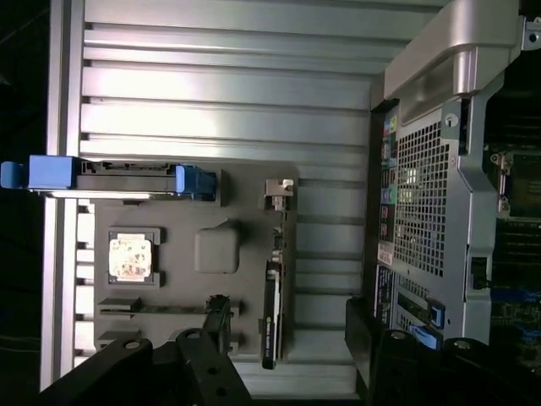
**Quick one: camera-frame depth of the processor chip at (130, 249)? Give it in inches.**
about 13.5 inches

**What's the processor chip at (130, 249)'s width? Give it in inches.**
about 1.7 inches

